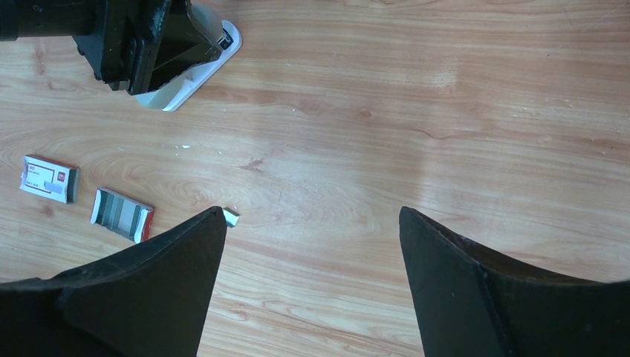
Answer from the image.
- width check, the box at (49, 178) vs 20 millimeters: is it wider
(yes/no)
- Yes
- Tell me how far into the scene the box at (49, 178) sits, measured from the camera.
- 34.4 centimeters
